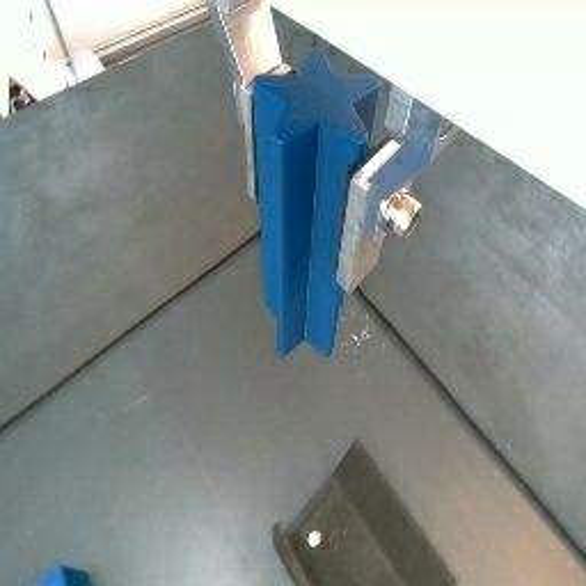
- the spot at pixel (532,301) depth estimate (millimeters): 358
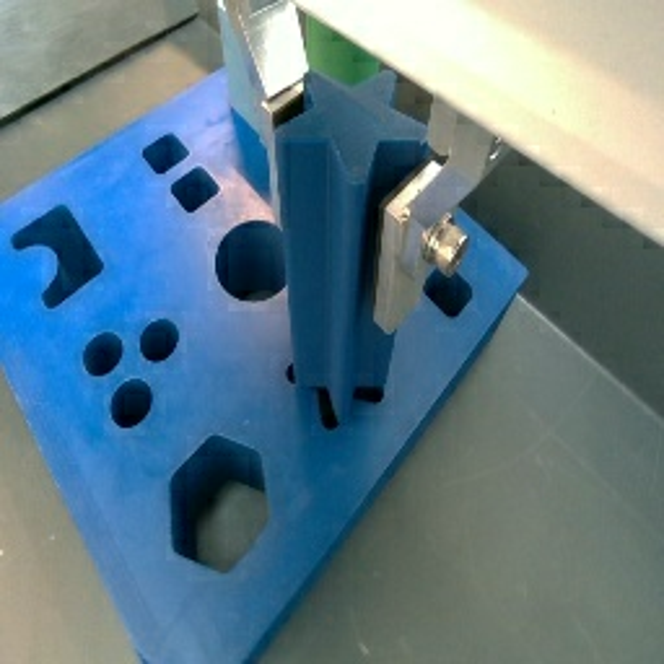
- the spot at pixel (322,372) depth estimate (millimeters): 170
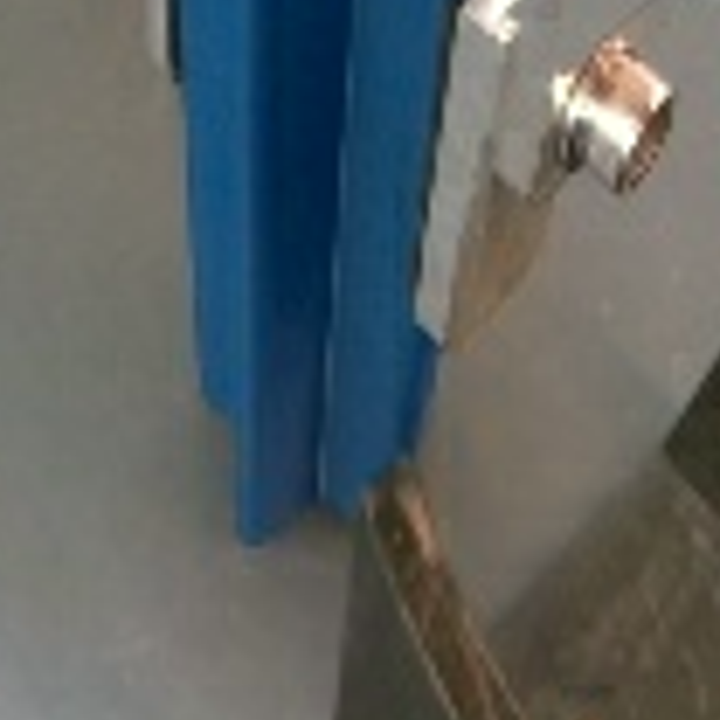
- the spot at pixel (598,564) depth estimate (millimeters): 183
